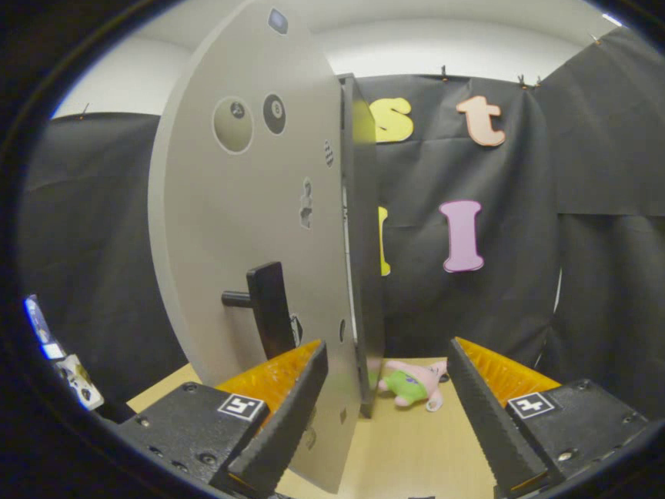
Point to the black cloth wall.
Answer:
(621, 198)

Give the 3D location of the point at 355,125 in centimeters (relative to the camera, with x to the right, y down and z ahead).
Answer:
(3.2, -27.6, 43.4)

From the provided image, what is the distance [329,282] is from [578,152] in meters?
1.010

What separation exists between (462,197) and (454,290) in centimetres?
42.9

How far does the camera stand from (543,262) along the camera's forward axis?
76.7cm

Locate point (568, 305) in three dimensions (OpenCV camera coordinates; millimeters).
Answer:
(933, 264, 659)

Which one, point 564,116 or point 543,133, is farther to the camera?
point 543,133

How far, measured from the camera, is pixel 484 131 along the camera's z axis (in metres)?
0.778

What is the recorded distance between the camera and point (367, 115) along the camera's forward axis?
56.0 cm

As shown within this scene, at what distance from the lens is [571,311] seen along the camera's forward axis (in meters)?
0.634

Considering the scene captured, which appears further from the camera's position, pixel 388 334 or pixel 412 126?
pixel 388 334

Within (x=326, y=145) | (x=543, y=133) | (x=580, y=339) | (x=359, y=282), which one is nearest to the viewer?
(x=326, y=145)

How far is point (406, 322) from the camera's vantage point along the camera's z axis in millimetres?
990

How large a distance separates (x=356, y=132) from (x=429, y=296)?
0.775 meters

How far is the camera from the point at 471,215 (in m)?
0.852

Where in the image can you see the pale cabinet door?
(244,221)

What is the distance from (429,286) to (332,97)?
84.2cm

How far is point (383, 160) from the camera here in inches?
36.47

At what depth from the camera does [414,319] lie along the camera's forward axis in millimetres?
978
